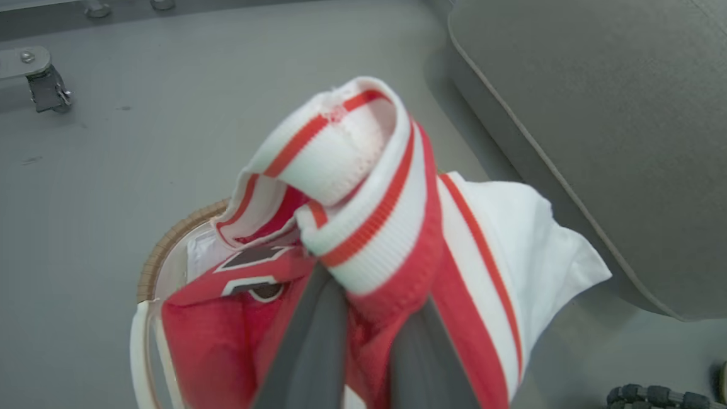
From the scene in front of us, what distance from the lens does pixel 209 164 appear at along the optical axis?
422 millimetres

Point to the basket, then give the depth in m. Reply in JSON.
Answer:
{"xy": [165, 248], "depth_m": 0.236}

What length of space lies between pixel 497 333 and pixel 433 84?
58.6 centimetres

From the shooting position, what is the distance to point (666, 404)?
31.9cm

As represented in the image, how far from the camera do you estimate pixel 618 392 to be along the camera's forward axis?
15.07 inches

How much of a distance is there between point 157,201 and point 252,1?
43.0cm

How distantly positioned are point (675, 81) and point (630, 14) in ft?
0.269

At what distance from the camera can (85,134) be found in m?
0.394

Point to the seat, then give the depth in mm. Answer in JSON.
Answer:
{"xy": [616, 104], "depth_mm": 330}

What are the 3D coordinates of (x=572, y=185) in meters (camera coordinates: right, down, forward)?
(0.280, -0.025, 0.408)

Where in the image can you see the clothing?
[225, 330]

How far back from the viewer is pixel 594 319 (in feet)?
1.578

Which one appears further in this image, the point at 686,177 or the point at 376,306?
the point at 686,177

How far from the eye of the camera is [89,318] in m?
0.323

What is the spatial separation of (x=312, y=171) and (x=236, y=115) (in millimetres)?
447

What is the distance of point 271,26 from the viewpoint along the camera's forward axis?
0.553 m

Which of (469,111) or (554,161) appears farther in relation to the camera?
(469,111)

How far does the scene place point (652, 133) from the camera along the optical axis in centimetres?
31.3

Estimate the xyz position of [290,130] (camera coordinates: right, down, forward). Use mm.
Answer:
(-17, -18, 73)

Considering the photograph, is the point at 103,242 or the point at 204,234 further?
the point at 103,242
